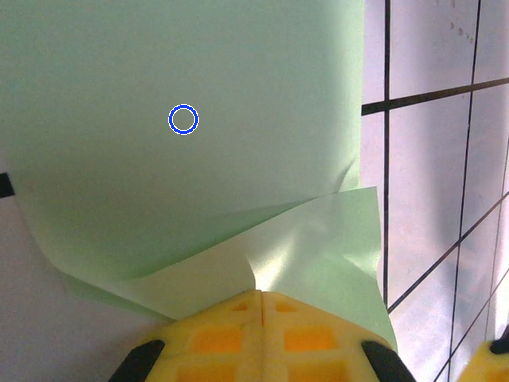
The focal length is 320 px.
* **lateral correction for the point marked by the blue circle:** left
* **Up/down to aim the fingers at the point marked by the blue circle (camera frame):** up
